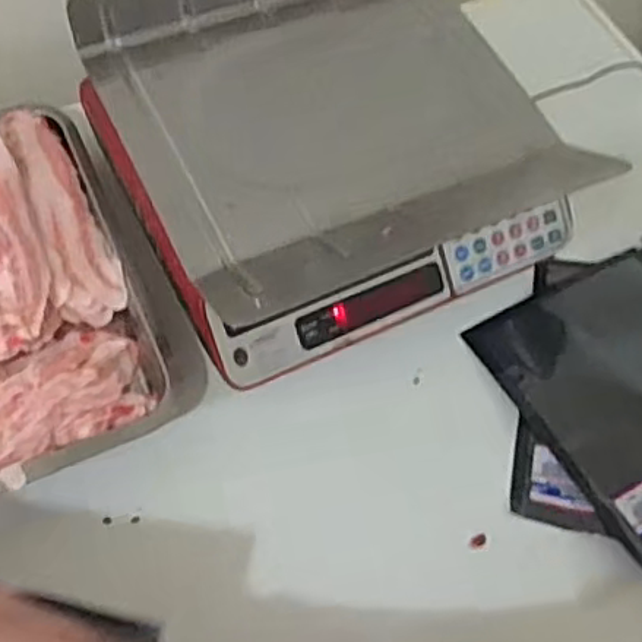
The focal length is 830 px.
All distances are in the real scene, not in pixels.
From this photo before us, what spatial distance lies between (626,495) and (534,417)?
0.291 ft

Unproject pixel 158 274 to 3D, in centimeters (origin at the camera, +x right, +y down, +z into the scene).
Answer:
(-13.4, -3.9, 68.0)

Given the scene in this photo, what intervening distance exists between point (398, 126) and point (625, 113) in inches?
12.39

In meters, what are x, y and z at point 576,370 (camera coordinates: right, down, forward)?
(0.215, 0.042, 0.713)

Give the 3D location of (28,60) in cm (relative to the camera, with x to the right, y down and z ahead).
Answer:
(-29.0, -25.8, 80.2)

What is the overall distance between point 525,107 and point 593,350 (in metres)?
0.218

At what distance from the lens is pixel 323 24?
2.463 ft

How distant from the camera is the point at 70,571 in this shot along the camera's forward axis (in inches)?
23.97

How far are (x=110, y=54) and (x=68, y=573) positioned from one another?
426 millimetres

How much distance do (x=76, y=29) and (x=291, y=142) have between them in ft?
0.678

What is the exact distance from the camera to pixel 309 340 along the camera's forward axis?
0.666m

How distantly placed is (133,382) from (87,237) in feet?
0.421

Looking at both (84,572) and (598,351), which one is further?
(598,351)

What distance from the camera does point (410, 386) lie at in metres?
0.699

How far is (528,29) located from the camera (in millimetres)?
953

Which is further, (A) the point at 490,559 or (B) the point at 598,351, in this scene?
(B) the point at 598,351

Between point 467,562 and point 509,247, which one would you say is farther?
point 509,247

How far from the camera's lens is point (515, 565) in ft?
2.103

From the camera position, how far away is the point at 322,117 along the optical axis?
2.308ft

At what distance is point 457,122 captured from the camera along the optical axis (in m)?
0.716

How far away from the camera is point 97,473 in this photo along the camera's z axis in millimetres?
618
